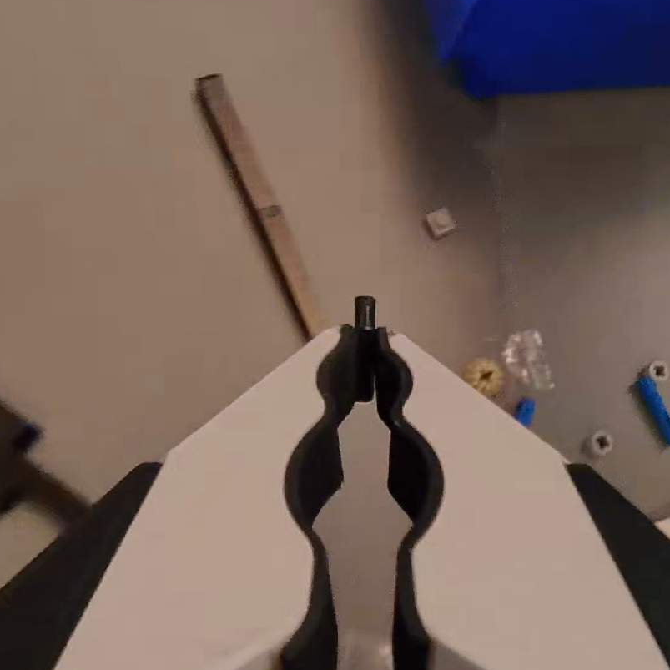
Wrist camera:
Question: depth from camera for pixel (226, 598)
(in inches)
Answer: 2.9 inches

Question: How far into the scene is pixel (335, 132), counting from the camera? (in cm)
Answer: 24.0 centimeters

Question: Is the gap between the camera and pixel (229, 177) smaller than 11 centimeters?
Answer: No

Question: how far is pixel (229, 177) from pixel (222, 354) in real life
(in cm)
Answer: 6.1 centimeters

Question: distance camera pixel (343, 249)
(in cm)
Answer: 22.6 centimeters

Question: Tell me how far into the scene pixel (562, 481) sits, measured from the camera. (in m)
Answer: 0.089 meters

